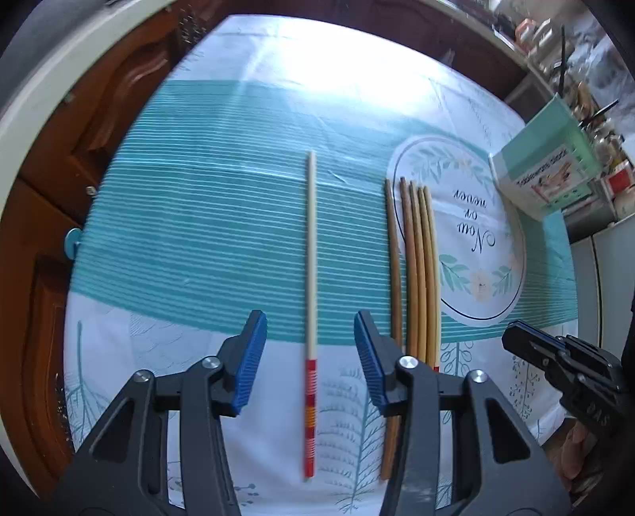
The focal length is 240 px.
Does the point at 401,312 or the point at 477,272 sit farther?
the point at 477,272

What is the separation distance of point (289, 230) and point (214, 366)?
112 mm

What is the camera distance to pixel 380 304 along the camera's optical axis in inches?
6.58

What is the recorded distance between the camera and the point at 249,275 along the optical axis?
15.6 cm

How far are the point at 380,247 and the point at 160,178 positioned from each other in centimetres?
18.2

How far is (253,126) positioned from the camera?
19.0 centimetres

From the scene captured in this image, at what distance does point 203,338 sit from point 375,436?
14.2 cm

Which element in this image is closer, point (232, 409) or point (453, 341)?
point (232, 409)

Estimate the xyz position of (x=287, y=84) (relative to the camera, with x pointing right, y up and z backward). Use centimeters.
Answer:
(-2.6, 17.6, -21.5)

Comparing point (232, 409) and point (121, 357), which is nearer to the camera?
point (232, 409)

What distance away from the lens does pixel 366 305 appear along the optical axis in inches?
6.49

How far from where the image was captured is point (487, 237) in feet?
0.69

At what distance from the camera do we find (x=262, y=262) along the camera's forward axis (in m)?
0.16

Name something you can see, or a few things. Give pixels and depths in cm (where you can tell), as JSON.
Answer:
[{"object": "green holder", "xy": [544, 175]}, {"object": "pale red-ended chopstick", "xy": [310, 278], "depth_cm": 16.3}]

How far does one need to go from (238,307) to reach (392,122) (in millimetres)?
232

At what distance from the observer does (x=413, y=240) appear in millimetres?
186

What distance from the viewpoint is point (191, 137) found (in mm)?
177

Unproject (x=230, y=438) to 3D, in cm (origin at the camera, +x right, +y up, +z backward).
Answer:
(-5.5, -12.6, -12.1)
